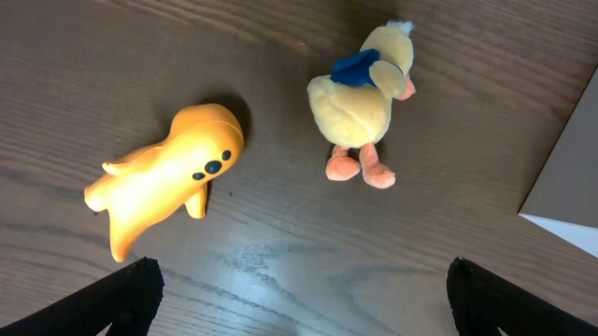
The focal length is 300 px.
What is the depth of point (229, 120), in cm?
25.5
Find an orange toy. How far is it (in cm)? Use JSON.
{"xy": [156, 180], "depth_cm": 24.0}
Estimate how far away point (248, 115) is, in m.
0.30
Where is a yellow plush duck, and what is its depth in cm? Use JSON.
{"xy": [351, 93], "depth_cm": 24.4}
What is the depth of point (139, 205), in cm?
24.2
